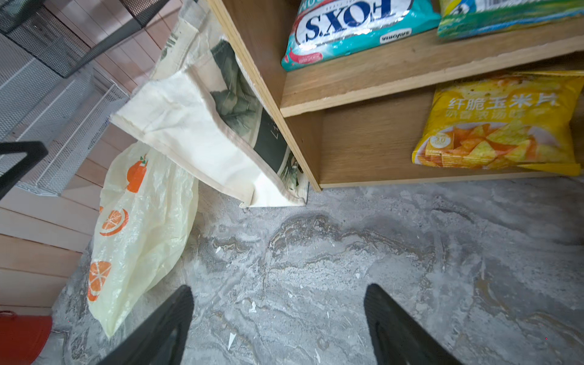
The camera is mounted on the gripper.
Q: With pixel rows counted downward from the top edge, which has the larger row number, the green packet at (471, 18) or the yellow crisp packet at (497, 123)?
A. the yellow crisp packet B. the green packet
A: A
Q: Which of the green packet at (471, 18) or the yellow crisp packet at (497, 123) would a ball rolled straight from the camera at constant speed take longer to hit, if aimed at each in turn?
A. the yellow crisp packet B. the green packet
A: A
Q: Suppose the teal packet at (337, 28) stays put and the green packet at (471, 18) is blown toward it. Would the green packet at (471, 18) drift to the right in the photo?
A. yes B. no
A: B
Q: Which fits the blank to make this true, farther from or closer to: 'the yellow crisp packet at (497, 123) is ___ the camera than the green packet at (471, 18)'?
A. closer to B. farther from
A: B
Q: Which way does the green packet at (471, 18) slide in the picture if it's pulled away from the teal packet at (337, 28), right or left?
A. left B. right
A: B
